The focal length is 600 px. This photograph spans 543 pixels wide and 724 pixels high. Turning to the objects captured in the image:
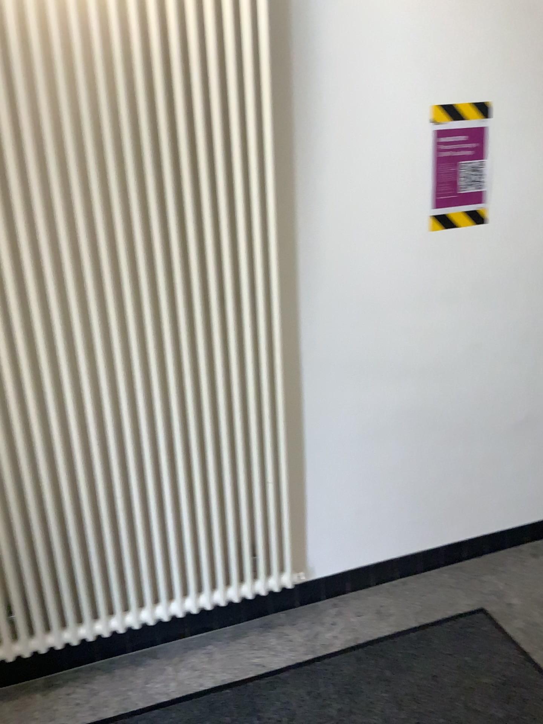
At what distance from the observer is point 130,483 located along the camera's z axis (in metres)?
1.78

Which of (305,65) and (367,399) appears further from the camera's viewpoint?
(367,399)

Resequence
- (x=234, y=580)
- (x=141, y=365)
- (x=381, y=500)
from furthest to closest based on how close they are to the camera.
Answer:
(x=381, y=500)
(x=234, y=580)
(x=141, y=365)

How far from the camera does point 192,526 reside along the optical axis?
6.13 feet

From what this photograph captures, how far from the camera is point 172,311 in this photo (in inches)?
65.5

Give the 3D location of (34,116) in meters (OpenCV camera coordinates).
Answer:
(-0.56, -0.57, 1.44)

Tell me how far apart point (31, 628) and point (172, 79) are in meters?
1.59

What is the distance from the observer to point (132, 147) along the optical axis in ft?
5.01

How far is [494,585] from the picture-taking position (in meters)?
2.17

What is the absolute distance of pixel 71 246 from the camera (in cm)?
156

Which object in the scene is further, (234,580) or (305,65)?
(234,580)

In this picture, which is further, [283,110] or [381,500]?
[381,500]

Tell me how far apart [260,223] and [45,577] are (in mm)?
1202

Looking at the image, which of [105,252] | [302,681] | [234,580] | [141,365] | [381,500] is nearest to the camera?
[105,252]

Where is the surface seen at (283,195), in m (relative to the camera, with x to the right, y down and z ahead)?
(0.04, -0.46, 1.73)

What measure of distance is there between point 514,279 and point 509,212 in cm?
23

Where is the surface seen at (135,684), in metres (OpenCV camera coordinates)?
(-0.41, 1.01, 1.84)

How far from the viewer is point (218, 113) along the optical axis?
154 cm

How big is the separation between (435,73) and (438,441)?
1.19 meters

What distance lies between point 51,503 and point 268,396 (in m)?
0.70

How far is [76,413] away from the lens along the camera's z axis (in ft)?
5.51

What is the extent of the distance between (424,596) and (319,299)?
1.14 m

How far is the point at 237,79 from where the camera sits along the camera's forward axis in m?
1.54
